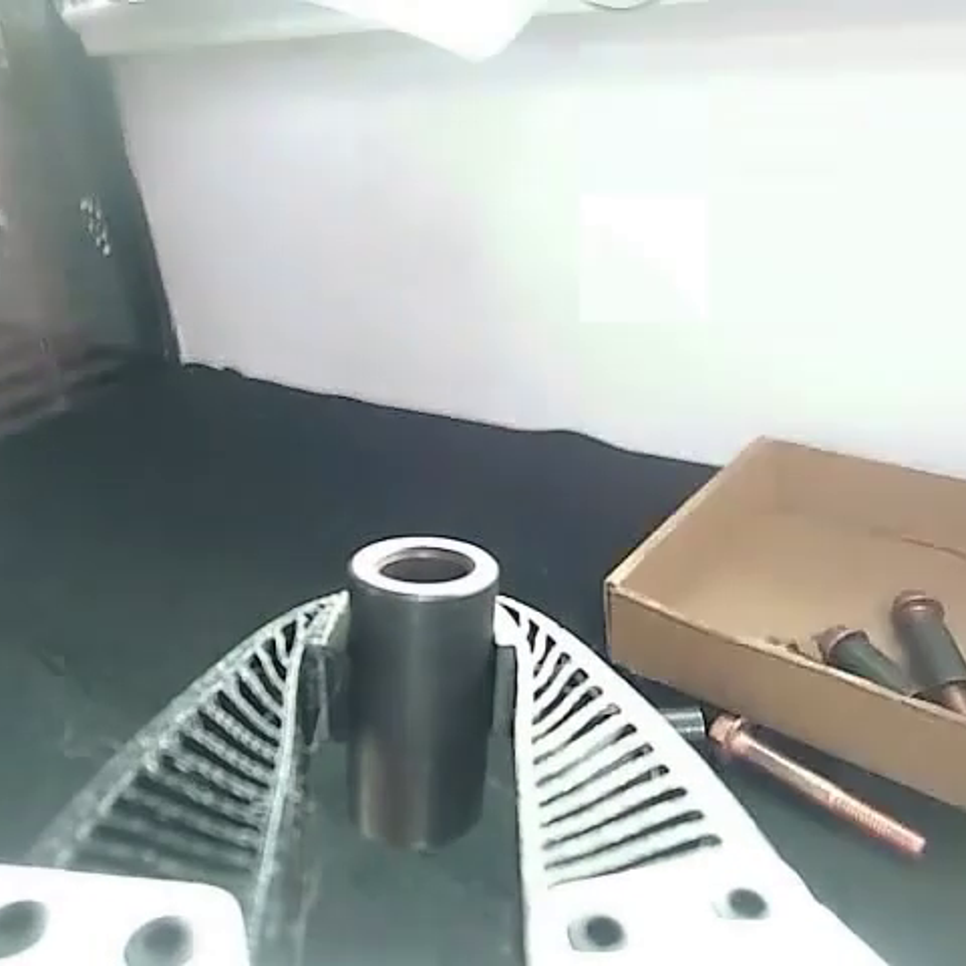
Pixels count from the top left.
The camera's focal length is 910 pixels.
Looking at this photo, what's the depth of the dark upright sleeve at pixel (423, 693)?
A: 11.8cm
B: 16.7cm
A

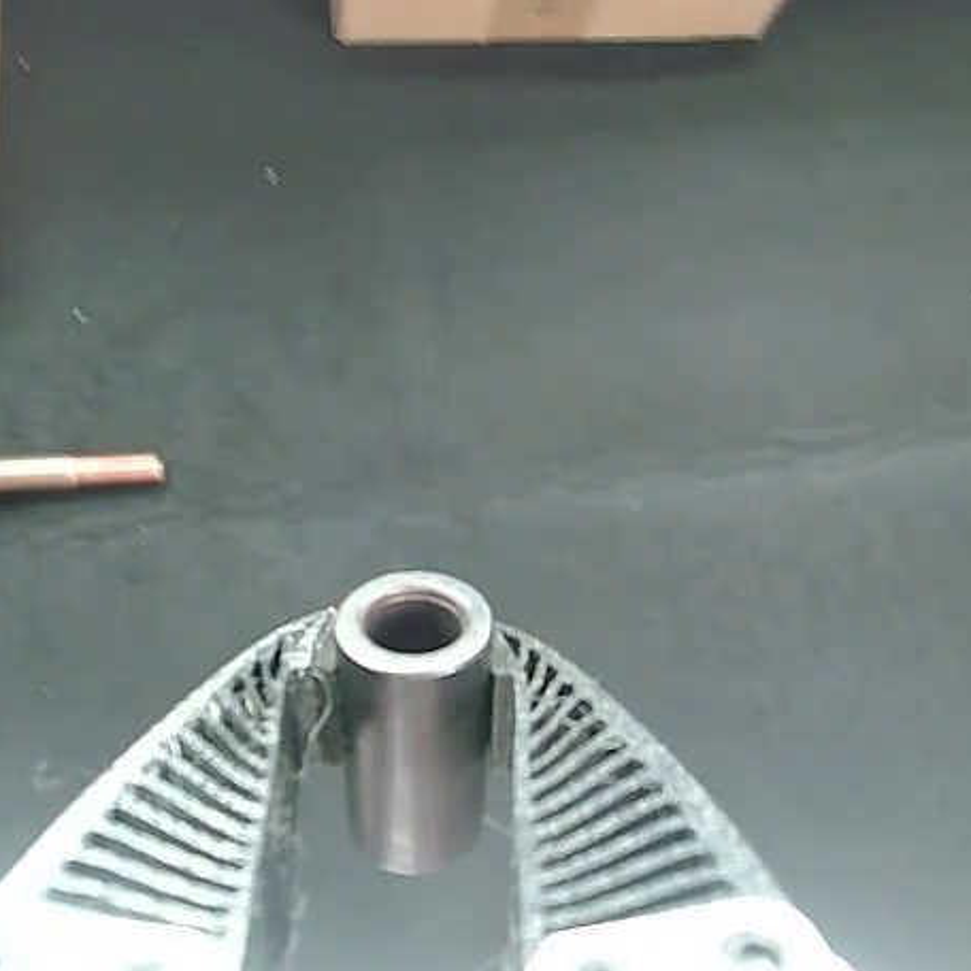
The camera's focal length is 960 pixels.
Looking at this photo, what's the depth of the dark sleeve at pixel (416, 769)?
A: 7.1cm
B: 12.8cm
B

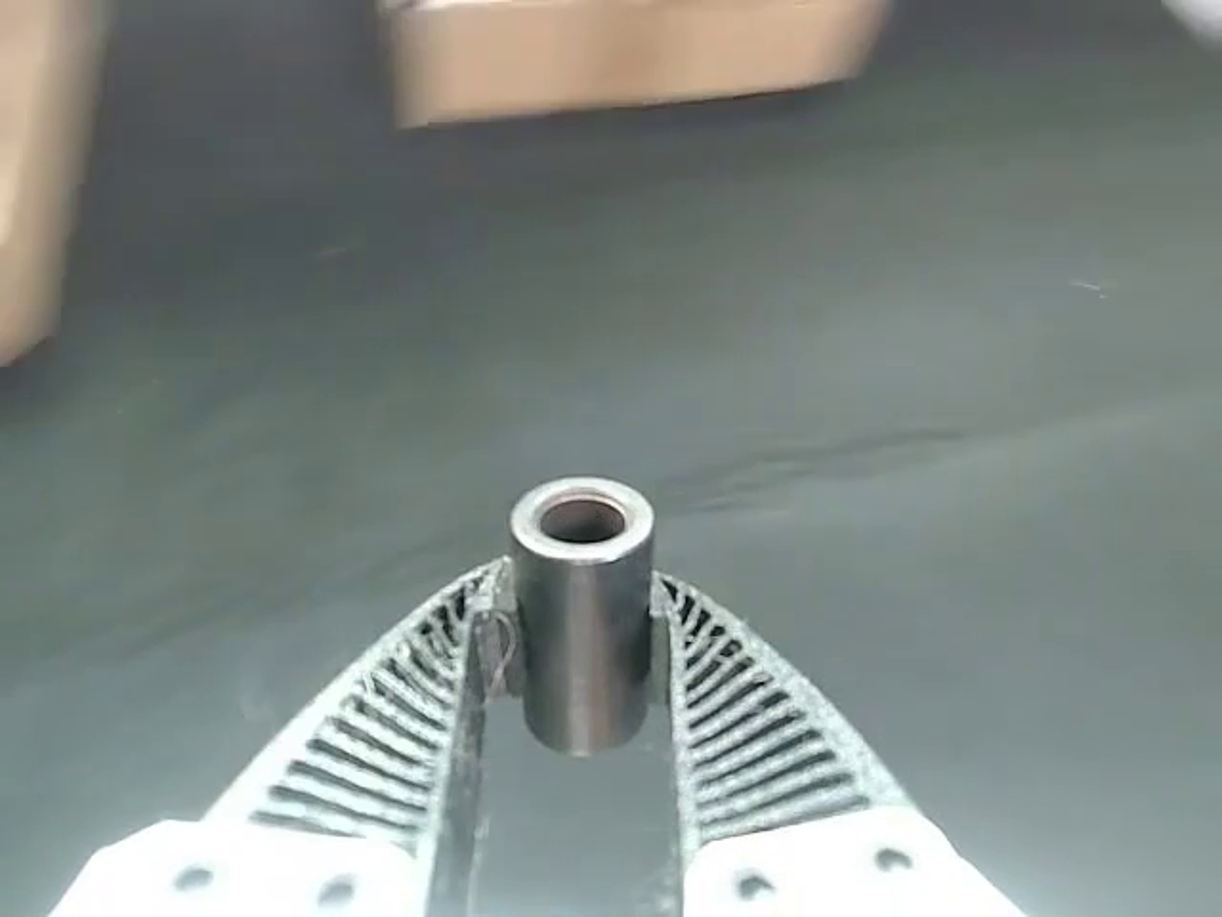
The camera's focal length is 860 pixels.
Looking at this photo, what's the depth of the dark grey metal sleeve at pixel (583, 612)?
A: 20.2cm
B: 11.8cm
B

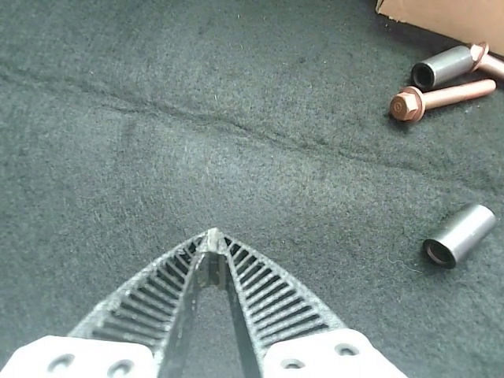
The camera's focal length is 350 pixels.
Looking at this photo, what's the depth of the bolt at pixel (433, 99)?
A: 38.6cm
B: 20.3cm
B

